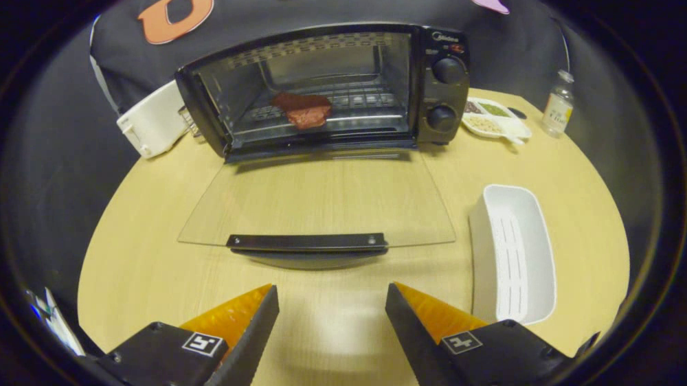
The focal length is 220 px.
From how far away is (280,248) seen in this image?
0.164m

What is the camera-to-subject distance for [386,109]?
29.1 centimetres

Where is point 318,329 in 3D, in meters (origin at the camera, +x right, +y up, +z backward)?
(-0.019, -0.124, -0.143)

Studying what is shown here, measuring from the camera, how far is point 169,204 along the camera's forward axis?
274 mm

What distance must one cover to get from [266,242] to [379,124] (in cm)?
21.5

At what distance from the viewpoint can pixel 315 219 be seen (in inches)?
8.85

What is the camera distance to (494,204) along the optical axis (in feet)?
0.619

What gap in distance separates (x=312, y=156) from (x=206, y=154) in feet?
0.735

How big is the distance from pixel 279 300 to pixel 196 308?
0.096 meters

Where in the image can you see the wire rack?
(361, 106)

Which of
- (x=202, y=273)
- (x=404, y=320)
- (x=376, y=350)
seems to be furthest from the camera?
(x=202, y=273)

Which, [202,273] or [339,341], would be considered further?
[202,273]

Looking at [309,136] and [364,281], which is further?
[309,136]

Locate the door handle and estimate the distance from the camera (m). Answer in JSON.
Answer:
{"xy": [308, 242], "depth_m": 0.165}

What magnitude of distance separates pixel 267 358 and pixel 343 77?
0.497 metres

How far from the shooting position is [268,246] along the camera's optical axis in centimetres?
16.6

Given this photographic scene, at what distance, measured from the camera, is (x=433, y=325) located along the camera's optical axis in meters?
0.081

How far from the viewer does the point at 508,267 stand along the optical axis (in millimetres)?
154

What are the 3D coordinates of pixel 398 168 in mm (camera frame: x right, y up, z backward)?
(68, 35, -268)
